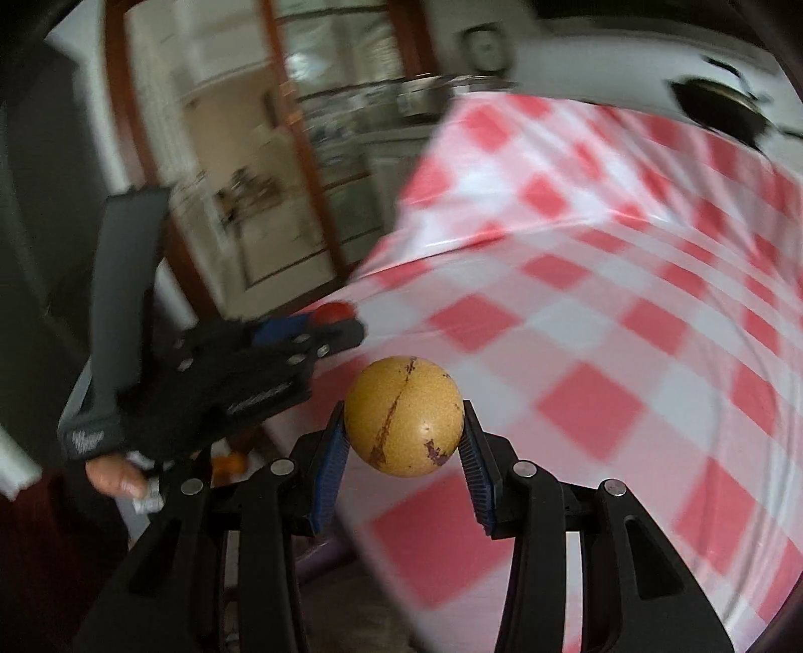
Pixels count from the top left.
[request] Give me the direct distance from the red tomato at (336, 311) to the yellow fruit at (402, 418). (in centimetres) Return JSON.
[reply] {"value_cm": 12.1}
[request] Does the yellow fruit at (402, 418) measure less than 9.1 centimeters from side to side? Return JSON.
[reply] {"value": true}
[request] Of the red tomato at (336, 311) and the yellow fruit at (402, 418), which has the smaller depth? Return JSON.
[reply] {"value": "yellow fruit"}
